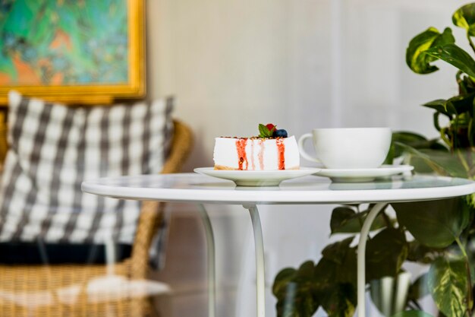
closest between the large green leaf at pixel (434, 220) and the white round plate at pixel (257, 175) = white round plate
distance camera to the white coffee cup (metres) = 1.5
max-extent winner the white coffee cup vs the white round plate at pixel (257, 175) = white round plate
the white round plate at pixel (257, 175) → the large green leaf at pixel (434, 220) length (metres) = 0.4
